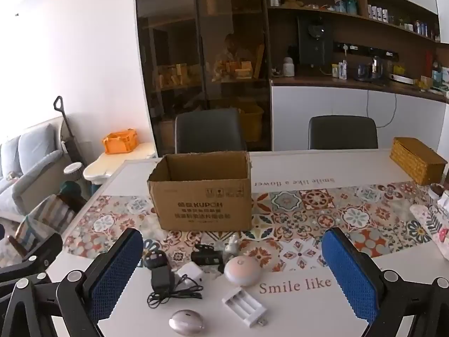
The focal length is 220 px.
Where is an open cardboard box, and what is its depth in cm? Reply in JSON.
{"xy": [203, 193], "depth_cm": 46.5}
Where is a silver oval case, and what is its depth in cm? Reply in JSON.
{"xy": [187, 322], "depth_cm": 29.1}
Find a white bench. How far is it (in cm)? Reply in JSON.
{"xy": [300, 331], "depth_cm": 28.2}
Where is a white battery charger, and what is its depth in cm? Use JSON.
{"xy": [245, 306], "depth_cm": 34.1}
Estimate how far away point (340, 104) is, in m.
1.212
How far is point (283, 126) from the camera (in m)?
1.313
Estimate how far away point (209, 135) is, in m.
1.215
